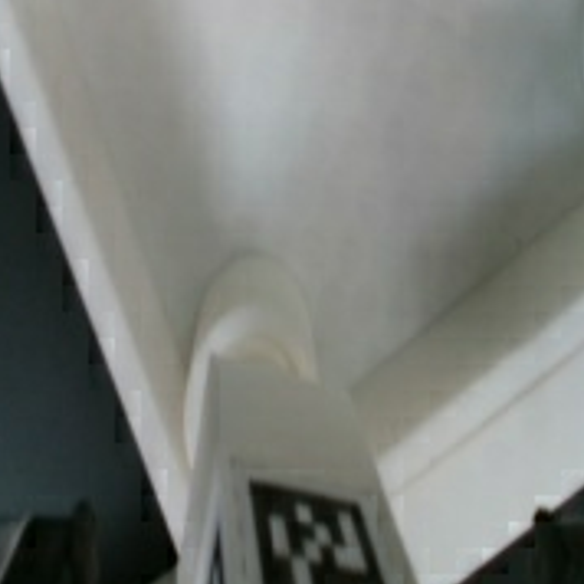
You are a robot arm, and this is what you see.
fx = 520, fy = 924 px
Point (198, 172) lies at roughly 13 centimetres from the camera.
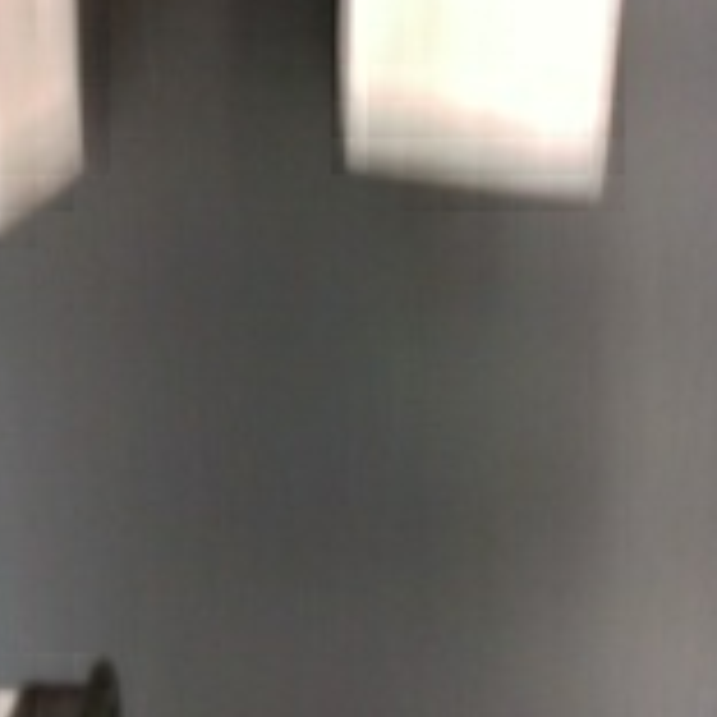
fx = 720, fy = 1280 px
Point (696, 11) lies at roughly 11 centimetres from the camera.
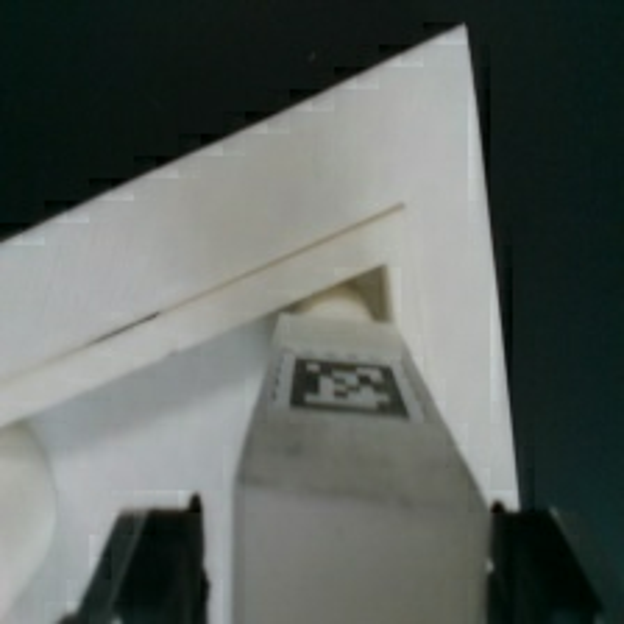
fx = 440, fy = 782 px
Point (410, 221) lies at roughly 12 centimetres from the camera.
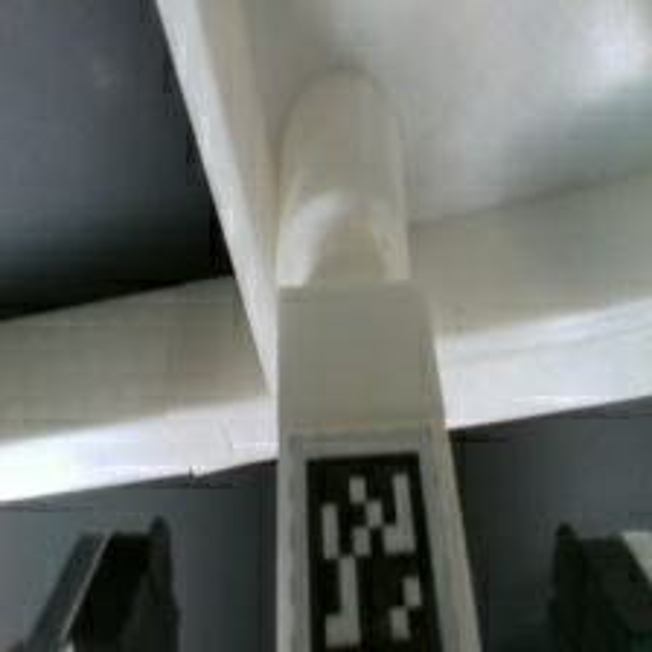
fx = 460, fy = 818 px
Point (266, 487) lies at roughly 23 centimetres from the camera.
